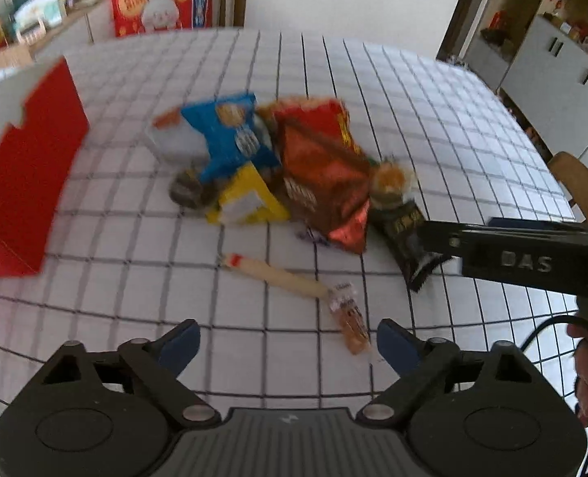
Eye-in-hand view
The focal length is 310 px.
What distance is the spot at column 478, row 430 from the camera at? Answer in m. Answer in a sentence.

Seen from the camera, the spot at column 478, row 430 lies at a depth of 0.043 m.

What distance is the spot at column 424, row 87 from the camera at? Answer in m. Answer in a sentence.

Seen from the camera, the spot at column 424, row 87 lies at a depth of 0.418 m.

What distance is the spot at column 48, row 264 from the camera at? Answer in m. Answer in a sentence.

Seen from the camera, the spot at column 48, row 264 lies at a depth of 0.205 m.

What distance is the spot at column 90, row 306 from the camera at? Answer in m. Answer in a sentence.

Seen from the camera, the spot at column 90, row 306 lies at a depth of 0.195 m.

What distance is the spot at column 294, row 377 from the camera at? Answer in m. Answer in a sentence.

Seen from the camera, the spot at column 294, row 377 lies at a depth of 0.190 m.

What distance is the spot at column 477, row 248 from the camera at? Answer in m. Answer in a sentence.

Seen from the camera, the spot at column 477, row 248 lies at a depth of 0.122 m.

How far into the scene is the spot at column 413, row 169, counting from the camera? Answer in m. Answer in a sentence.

From the lens, the spot at column 413, row 169 is about 0.306 m away.

